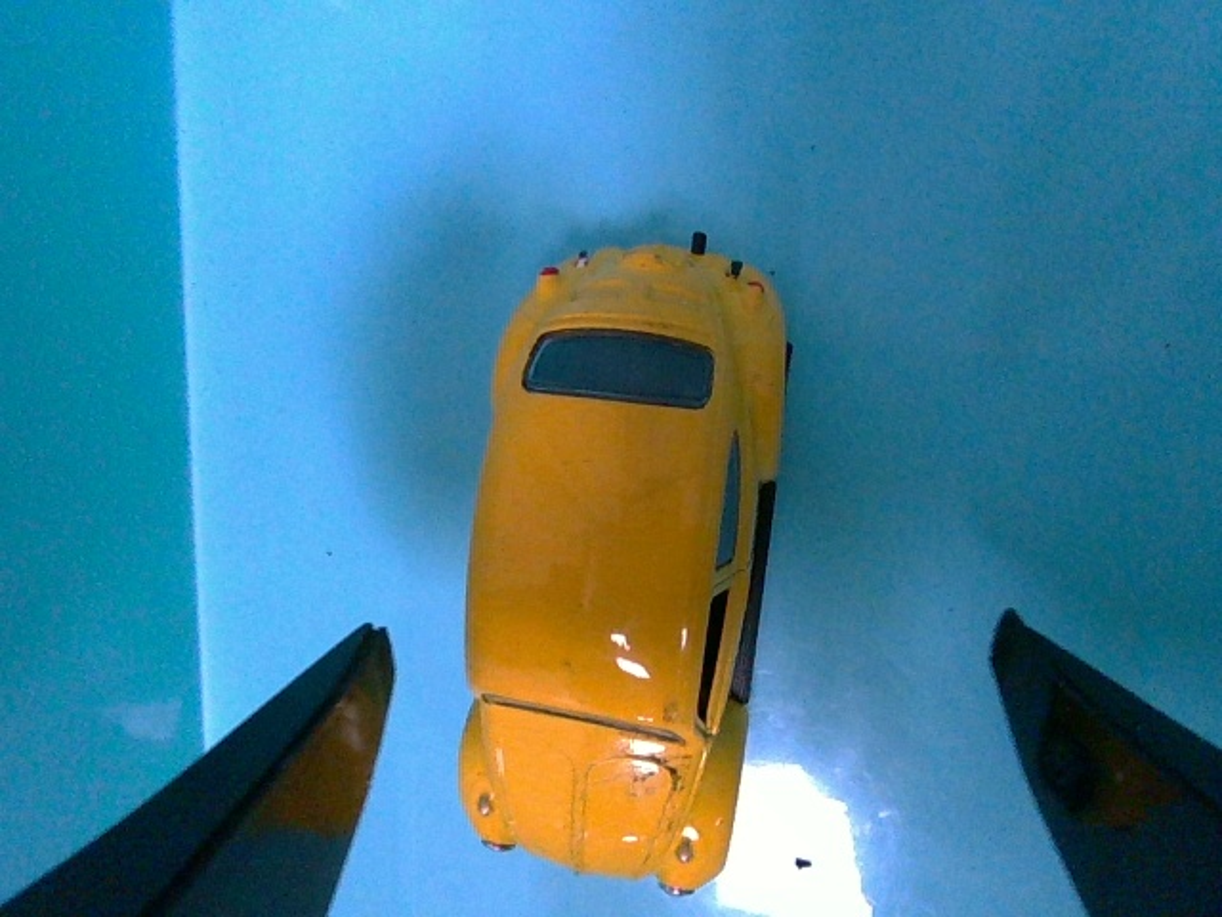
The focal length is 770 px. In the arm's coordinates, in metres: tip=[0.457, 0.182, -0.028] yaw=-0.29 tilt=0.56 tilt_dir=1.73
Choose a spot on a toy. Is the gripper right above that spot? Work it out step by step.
Toy: pixel (621, 575)
Where the gripper would land: (677, 630)
Error right in the picture ~ -0.006 m
Error up in the picture ~ 0.009 m
Picture right, in the arm's axes = (cos(yaw), sin(yaw)) = (cos(-0.29), sin(-0.29)) = (0.958, -0.286)
Picture up, in the arm's axes = (-sin(yaw), cos(yaw)) = (0.286, 0.958)
Move = error right * picture right + error up * picture up = -0.006 * (0.958, -0.286) + 0.009 * (0.286, 0.958) = (-0.003, 0.010) m
Goal = tip + move = (0.457, 0.182) + (-0.003, 0.010) = (0.454, 0.192) m
Distance to move = sqrt((-0.003)**2 + 0.010**2) = 0.010 m
Lined up (within 0.02 m)? 0.010 < 0.02, so yes
